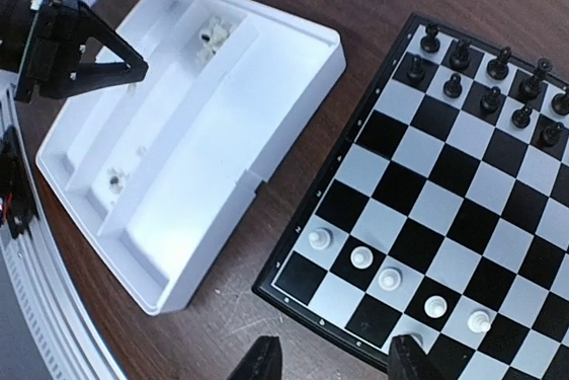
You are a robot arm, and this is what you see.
(1) If the hand keeps moving straight where it points, how far until the fingertips are level with the board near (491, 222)? Reply in plain English.
Solution: The remaining forward travel before the fingers are even with the board is 13.6 cm.
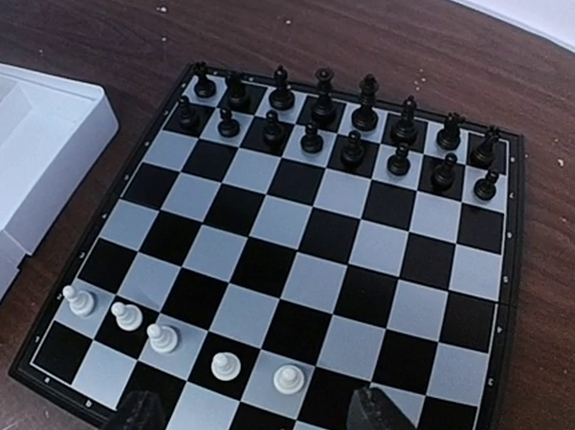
(2) If the hand keeps moving straight where it points, how far until the fingertips are level with the white tray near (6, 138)? Reply in plain English.
Solution: The remaining forward travel before the fingers are even with the white tray is 28.8 cm.
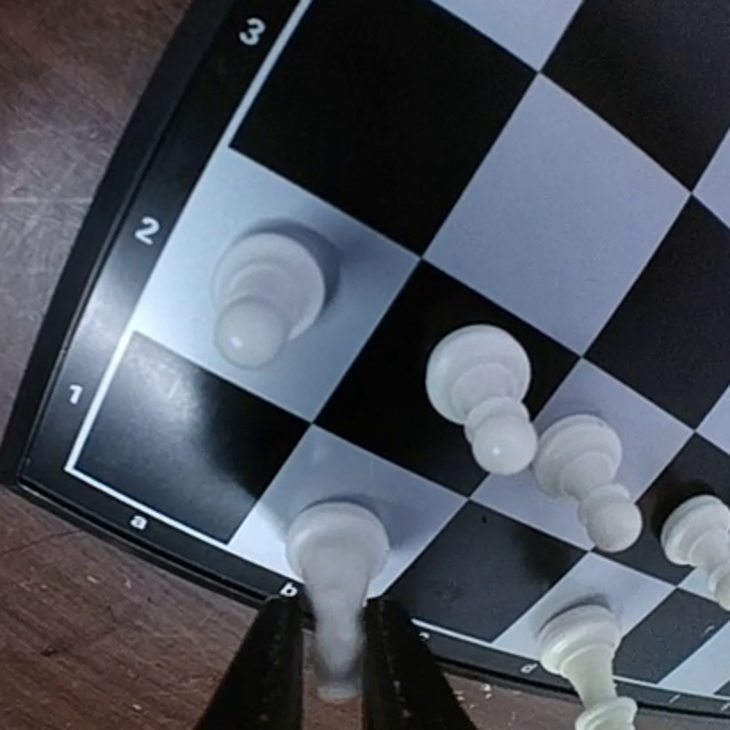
(3) If the hand keeps moving straight where it points, how far until the fingertips are level with the tiny white plastic chessman near (478, 378)? Reply in plain English.
Solution: The remaining forward travel before the fingers are even with the tiny white plastic chessman near (478, 378) is 0.9 cm.
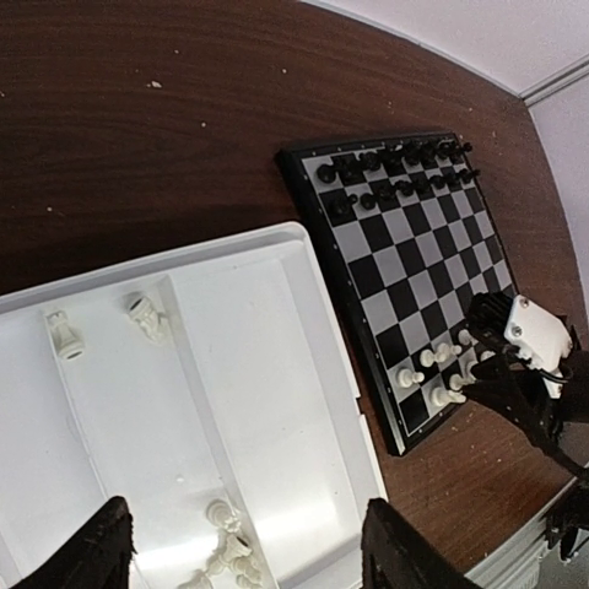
(4) If the hand keeps moving straight where it points, how far until the fingertips are level with the white tray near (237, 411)? Reply in plain English.
Solution: The remaining forward travel before the fingers are even with the white tray is 16.7 cm.
